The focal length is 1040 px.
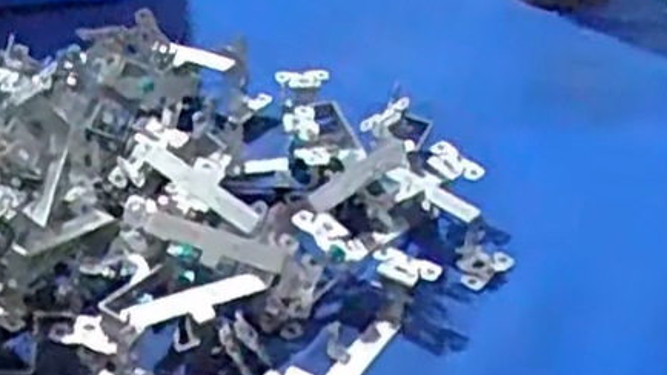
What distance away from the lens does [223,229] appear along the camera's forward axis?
1.702 feet

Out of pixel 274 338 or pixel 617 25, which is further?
pixel 617 25

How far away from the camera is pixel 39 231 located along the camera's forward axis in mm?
470

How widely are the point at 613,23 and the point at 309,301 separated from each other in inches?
14.22

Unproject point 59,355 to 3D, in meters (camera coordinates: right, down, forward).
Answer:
(-0.125, 0.077, 0.467)

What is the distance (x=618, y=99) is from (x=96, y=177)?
35.7 centimetres

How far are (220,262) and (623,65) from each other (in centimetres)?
34.1

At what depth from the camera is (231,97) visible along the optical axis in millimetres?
639

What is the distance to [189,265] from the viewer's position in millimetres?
500

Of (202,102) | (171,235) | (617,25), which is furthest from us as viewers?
(617,25)

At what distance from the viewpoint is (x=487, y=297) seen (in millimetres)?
531

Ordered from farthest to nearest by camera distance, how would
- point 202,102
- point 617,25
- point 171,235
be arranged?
point 617,25 > point 202,102 > point 171,235

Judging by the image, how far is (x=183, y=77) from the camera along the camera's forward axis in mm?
635

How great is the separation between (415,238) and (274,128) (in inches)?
5.09

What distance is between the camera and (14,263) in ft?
1.54

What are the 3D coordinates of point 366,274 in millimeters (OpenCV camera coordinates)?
(15, 42, 516)

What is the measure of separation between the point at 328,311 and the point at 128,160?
0.451ft

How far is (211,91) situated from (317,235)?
15.2 cm

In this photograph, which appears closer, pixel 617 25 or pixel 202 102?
pixel 202 102

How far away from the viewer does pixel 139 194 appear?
0.55 metres

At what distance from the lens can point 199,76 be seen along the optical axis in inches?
25.07

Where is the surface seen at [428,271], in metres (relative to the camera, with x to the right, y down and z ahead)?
(0.045, 0.040, 0.510)
